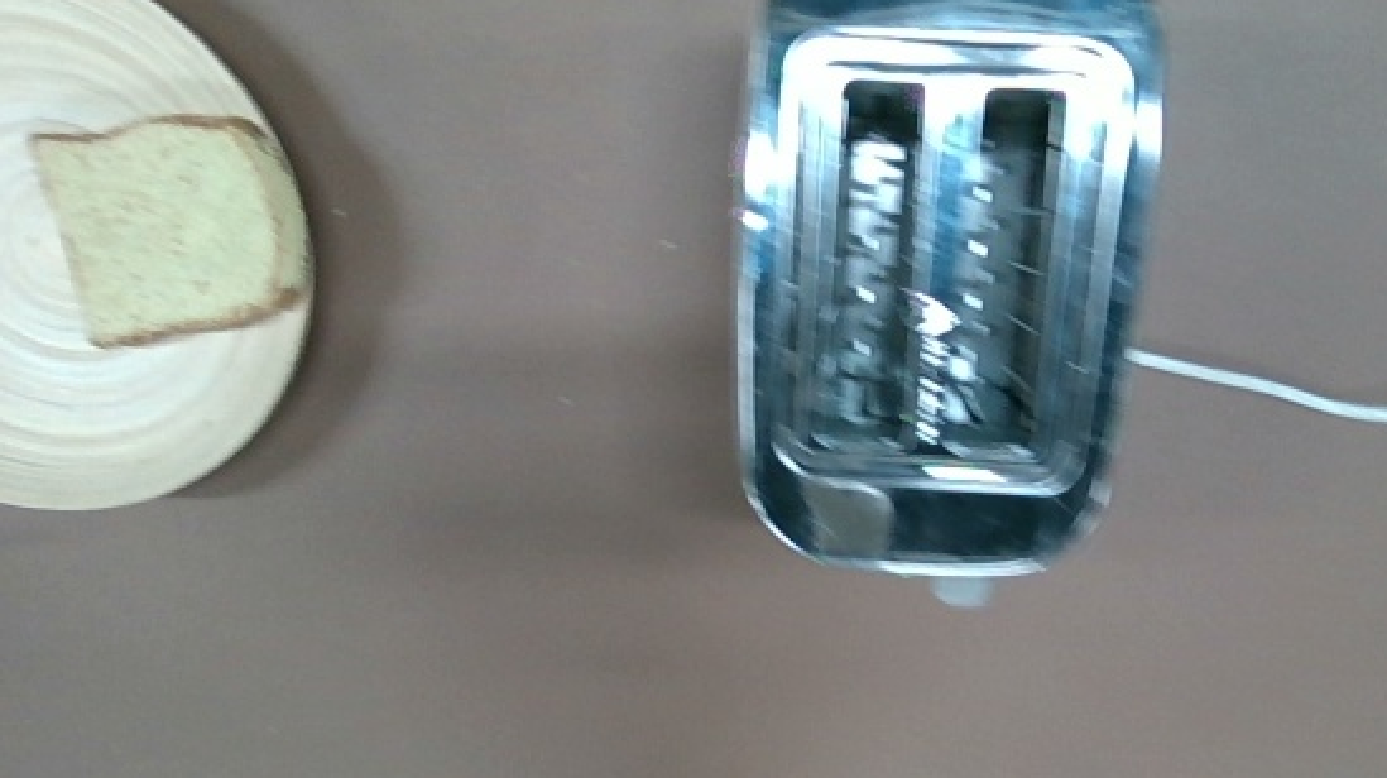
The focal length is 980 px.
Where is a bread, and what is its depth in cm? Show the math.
Position in the image: (178, 210)
Opposite edges: (64, 244), (298, 201)
Size in pixels = √((298 − 64)² + (244 − 201)²) = 238 px
Physical size ≈ 13.7 cm
Distance from the camera = focal length × physical size / size in pixels = 980 × 13.7 / 238 = 56.4 cm
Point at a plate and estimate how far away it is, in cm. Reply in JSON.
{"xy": [120, 425], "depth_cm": 58.0}
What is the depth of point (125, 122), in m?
0.539
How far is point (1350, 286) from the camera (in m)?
0.541
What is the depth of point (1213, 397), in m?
0.560
